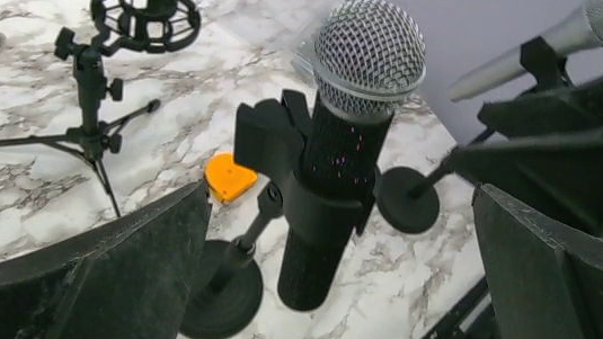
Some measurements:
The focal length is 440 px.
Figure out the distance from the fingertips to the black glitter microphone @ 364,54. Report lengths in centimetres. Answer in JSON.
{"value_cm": 6.1}

